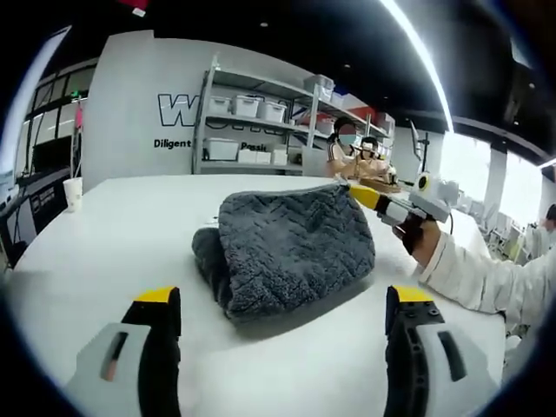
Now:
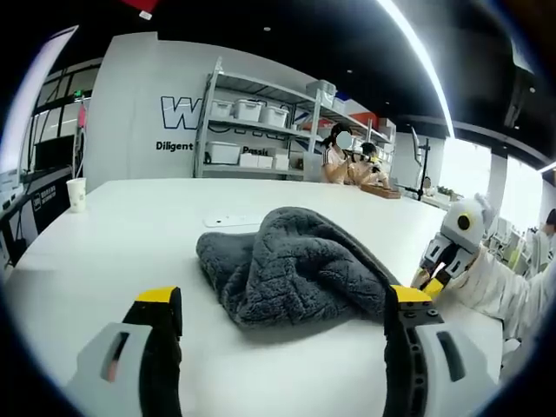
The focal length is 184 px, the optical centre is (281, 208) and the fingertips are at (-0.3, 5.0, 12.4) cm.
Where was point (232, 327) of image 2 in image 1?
[228, 323]
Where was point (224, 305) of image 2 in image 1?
[219, 302]
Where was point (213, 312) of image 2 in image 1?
[209, 309]
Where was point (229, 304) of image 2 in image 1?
[224, 300]
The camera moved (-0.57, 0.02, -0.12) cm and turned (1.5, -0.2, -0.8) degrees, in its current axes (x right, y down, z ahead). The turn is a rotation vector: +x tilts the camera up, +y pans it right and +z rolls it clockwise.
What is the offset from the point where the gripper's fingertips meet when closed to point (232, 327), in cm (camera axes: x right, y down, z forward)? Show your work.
Same point in image 1: (228, 323)
Lens distortion: too large to triangulate
Depth by eye ≈ 14.8 cm
Right of the camera ≈ -4.8 cm
Down from the camera ≈ 11.6 cm
From the fingertips = (right, down, depth) − fingertips = (-4.8, 11.6, 14.8) − (-0.3, 5.0, 12.4) = (-4.5, 6.6, 2.4) cm
Between the fingers? no
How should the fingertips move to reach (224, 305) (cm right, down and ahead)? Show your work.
Same point in image 1: (219, 302)
Lens distortion: too large to triangulate
Depth by eye ≈ 16.5 cm
Right of the camera ≈ -5.9 cm
Down from the camera ≈ 10.0 cm
From the fingertips = (right, down, depth) − fingertips = (-5.9, 10.0, 16.5) − (-0.3, 5.0, 12.4) = (-5.6, 5.0, 4.1) cm
Between the fingers? no
